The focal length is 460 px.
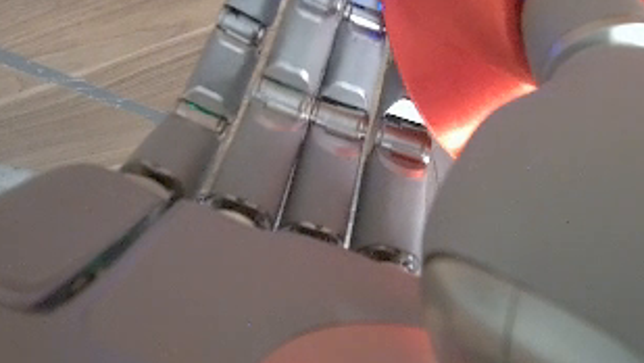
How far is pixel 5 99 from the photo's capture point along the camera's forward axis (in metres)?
0.364

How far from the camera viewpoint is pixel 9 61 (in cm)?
31.2

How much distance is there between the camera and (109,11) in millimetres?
261

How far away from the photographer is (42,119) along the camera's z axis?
1.336 feet

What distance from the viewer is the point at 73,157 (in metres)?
0.513

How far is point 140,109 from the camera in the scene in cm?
39.6
